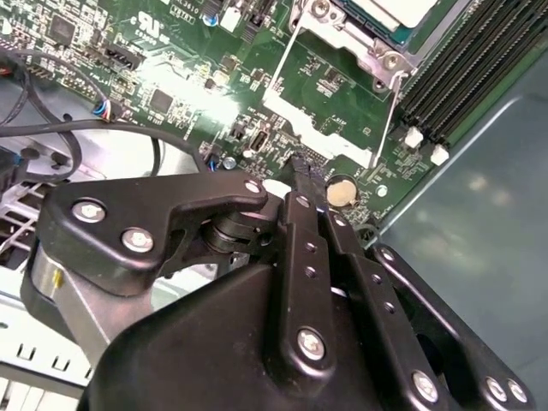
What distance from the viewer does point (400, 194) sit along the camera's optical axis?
0.227 m

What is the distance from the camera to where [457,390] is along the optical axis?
8.4cm

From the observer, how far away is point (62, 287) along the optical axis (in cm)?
6.9

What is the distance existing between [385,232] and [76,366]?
207 millimetres

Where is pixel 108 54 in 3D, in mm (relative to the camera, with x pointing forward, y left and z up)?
(172, 84, 76)

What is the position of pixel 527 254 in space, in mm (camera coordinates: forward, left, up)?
(139, -106, -21)

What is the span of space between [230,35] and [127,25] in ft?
0.175

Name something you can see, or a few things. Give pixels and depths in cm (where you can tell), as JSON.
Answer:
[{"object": "thin grey metal cpu cover", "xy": [368, 44], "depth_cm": 17.2}, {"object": "thin wire locking lever", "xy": [390, 116]}]

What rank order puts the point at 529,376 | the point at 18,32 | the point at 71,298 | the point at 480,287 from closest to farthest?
the point at 71,298
the point at 529,376
the point at 480,287
the point at 18,32

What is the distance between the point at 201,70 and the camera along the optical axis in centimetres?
18.5

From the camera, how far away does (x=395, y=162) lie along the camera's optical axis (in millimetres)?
214

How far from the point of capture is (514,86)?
18.7 cm

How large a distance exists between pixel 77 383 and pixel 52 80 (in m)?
0.176

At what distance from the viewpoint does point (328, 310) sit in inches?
2.87

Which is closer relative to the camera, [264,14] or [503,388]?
[503,388]

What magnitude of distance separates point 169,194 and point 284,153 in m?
0.130

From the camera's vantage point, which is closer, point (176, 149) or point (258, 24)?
point (258, 24)

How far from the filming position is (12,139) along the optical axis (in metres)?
0.220
